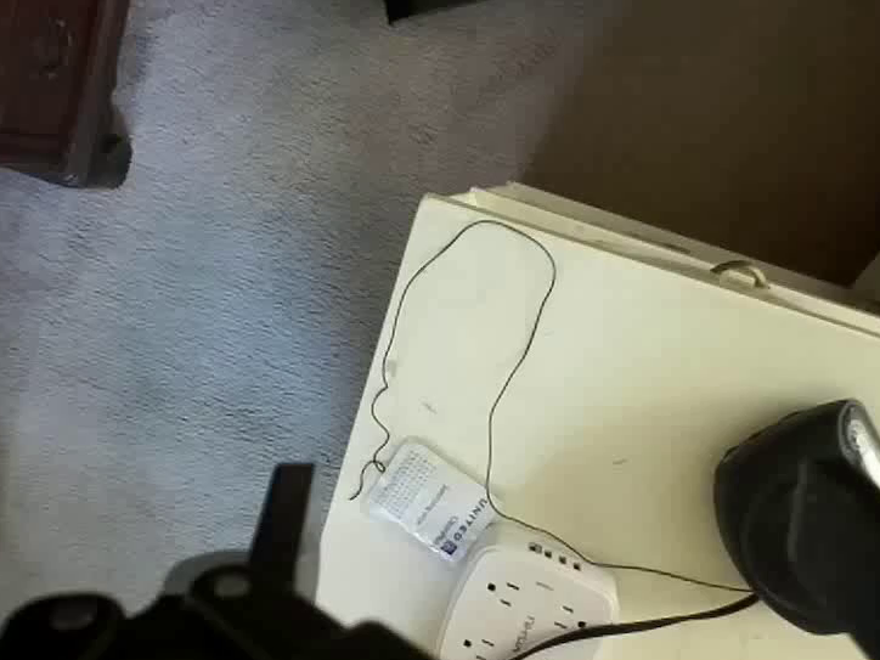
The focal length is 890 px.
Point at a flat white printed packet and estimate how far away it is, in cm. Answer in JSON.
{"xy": [432, 502], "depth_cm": 61.3}
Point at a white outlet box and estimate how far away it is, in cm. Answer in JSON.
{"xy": [523, 609], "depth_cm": 57.9}
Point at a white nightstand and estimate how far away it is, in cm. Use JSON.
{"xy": [644, 354], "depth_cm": 56.5}
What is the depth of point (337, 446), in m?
1.338
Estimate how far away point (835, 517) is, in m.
0.145
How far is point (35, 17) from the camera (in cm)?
106.8
